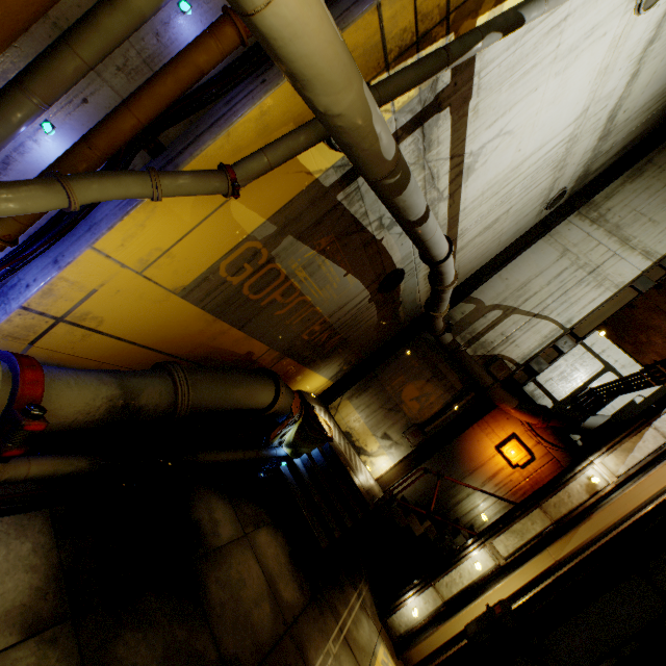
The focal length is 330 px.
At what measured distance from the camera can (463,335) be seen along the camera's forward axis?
11.6 meters

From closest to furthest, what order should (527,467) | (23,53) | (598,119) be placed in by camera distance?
(23,53), (598,119), (527,467)

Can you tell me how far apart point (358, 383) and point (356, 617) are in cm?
664

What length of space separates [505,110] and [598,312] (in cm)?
770

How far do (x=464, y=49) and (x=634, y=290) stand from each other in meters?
10.4

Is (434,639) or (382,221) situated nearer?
(382,221)

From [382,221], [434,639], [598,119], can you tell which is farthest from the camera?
[598,119]

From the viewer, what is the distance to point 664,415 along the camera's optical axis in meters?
7.30

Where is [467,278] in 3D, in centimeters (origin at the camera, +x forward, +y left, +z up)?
(1191, -482, 195)

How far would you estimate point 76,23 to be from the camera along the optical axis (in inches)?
100.0

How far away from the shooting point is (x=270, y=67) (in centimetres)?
367

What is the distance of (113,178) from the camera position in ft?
9.86

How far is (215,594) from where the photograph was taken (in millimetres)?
4484

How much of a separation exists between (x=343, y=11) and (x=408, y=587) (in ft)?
35.2

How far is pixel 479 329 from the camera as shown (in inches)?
452

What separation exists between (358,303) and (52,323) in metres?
6.04

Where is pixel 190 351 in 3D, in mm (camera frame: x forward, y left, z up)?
(6055, 2583, -331)

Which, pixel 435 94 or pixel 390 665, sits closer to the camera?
pixel 435 94

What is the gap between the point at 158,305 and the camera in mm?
4840

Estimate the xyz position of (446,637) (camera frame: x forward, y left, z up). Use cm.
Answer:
(720, -246, -658)

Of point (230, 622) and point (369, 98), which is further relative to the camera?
point (230, 622)

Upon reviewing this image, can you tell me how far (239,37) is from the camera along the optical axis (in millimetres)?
3086

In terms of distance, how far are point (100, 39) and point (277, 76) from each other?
1635 millimetres
